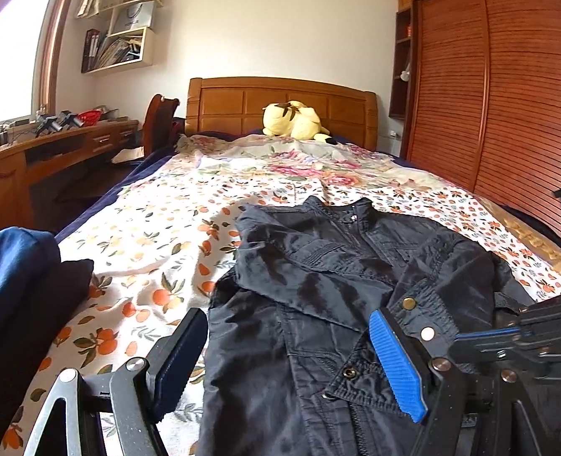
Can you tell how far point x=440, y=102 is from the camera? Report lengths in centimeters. 117.8 centimeters.
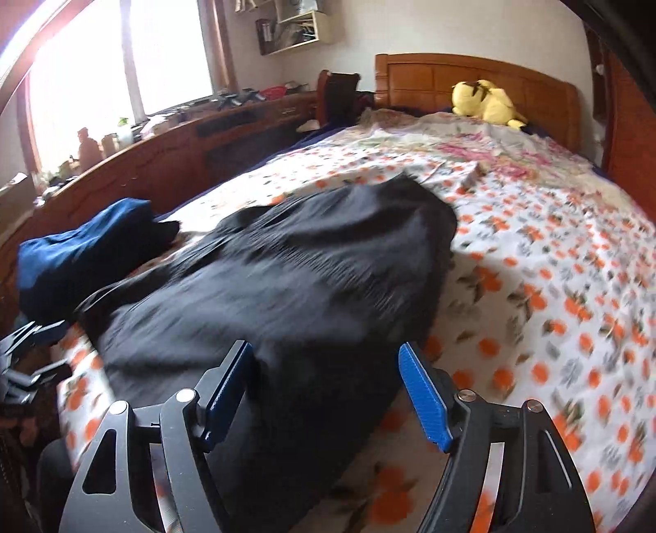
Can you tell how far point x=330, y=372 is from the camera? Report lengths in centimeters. 10.3 centimeters.
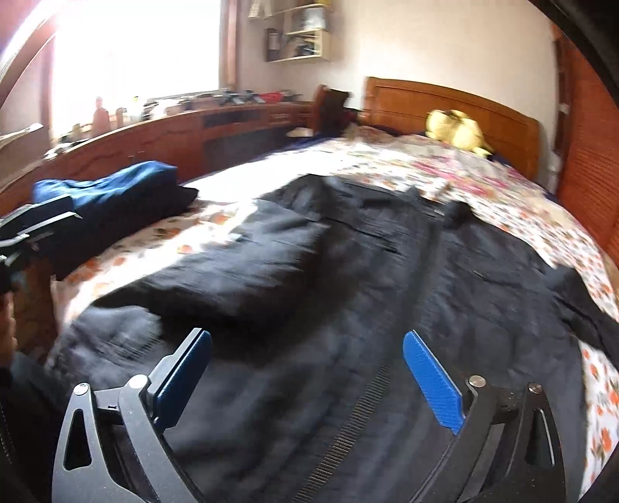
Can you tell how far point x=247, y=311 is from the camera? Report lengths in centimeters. 18.2 centimeters.
